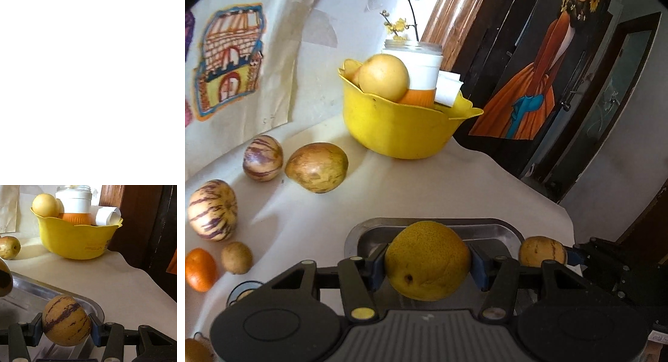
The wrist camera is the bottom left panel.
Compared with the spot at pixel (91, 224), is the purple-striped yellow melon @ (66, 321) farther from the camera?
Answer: No
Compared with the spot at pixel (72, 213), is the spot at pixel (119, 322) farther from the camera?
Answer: No
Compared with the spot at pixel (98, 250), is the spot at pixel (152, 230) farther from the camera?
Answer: Yes
